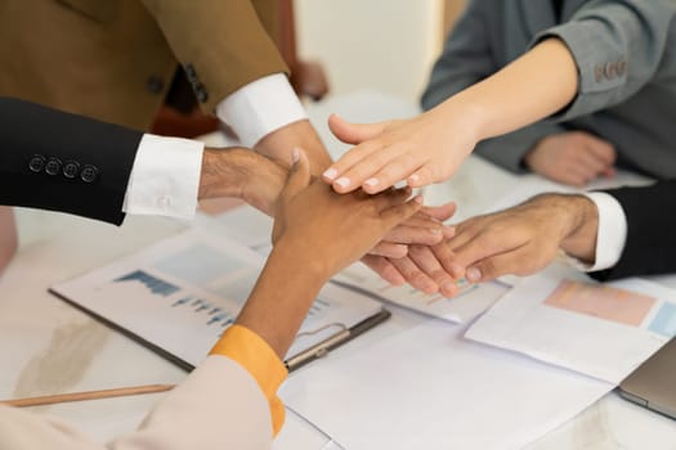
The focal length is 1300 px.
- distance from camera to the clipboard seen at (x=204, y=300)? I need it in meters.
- 1.247 meters
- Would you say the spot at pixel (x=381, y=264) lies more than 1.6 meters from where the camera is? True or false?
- False
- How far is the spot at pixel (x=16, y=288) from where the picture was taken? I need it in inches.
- 50.1 inches
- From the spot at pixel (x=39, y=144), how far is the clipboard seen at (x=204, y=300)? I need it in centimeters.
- 21.4 centimeters
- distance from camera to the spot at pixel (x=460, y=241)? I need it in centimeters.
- 123.8 centimeters
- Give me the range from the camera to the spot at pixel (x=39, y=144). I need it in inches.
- 46.5 inches
